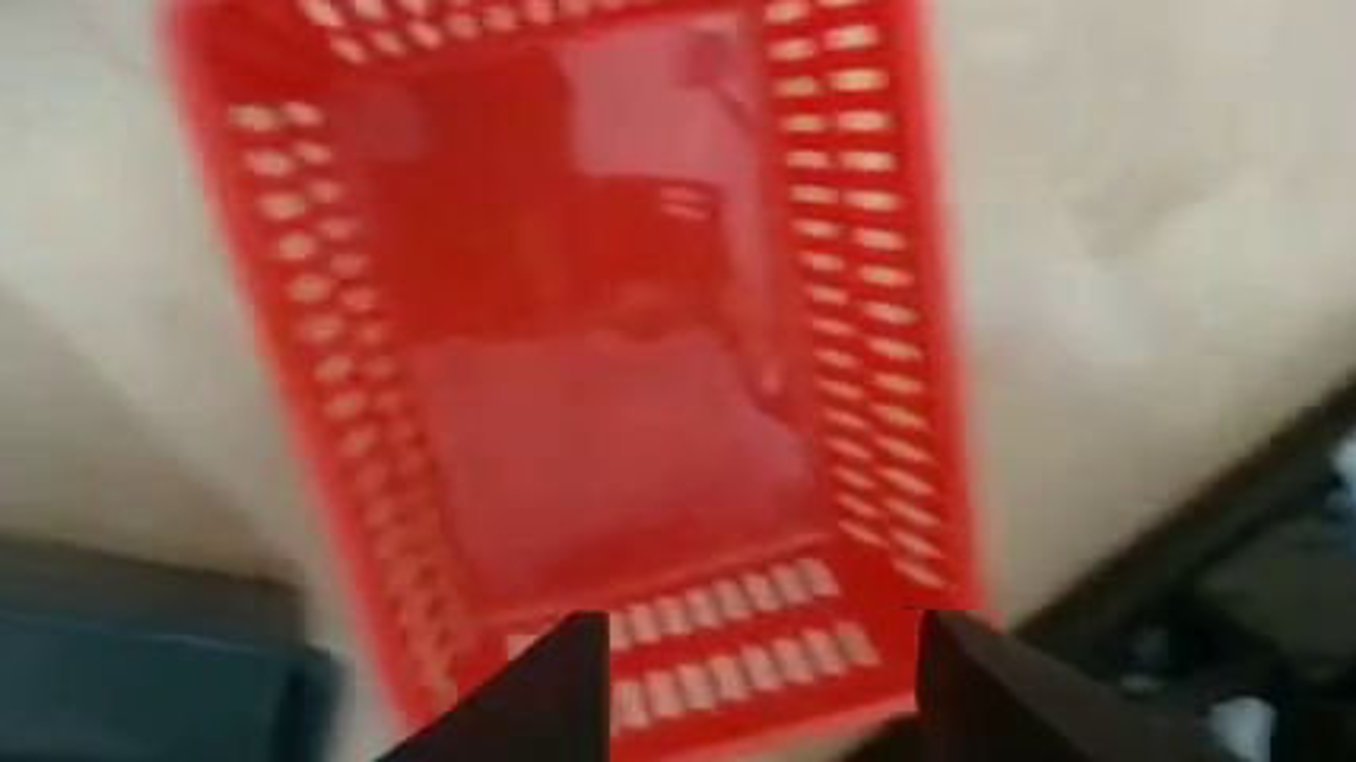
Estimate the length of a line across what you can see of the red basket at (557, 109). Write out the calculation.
Physical span ≈ 11.2 cm
Edge pixels: (284, 399), (943, 274)
Apparent span = √((943 − 284)² + (399 − 274)²) = 671 px
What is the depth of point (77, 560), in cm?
21.7
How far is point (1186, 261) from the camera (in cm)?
24.8
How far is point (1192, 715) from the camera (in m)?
0.244
